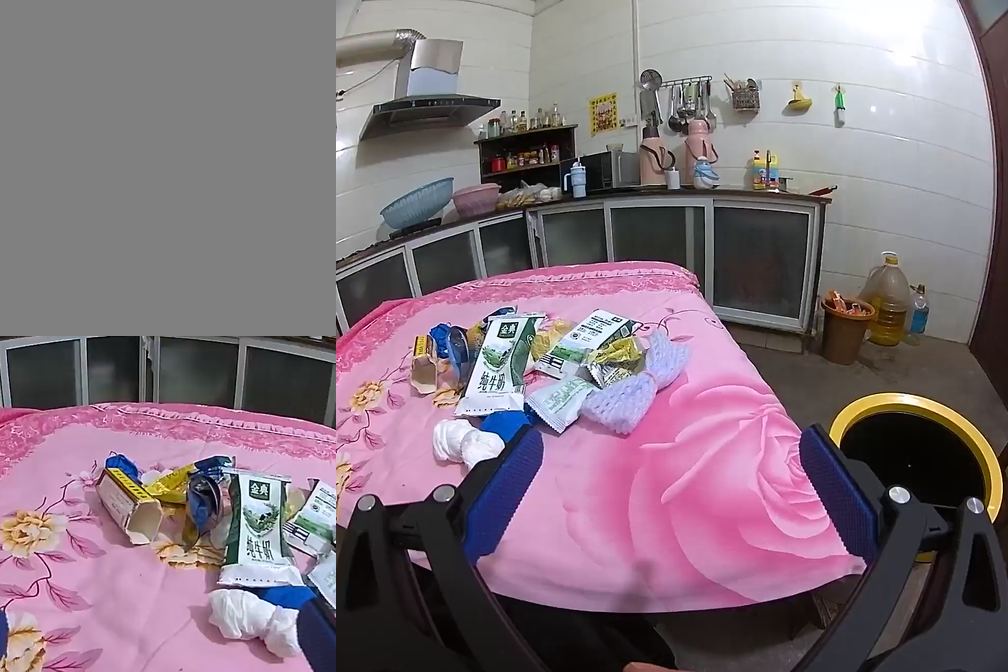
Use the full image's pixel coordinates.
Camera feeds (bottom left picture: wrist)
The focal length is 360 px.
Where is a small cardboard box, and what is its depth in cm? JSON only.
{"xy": [128, 504], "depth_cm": 40.3}
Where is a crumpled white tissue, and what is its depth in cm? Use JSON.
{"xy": [254, 620], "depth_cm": 27.4}
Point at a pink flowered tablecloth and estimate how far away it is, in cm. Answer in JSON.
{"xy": [11, 481], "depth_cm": 53.7}
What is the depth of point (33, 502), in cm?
49.2
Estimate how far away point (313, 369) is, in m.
1.369
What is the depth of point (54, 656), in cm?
27.4
